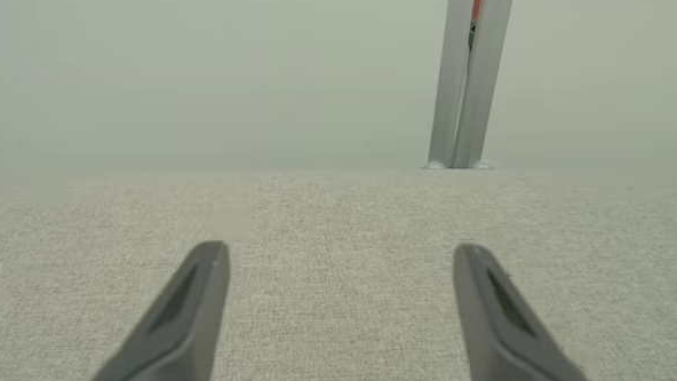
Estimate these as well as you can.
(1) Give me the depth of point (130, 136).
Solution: It's about 74 cm away.
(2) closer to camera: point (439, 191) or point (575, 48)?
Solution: The nearer one is point (439, 191).
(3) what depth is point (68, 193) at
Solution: Close to 41 cm.
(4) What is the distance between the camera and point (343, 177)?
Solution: 45 cm.
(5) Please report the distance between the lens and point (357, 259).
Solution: Estimated at 33 cm.
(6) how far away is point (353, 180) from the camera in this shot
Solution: Close to 44 cm.
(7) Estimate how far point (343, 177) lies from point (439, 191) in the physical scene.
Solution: My estimate is 8 cm.
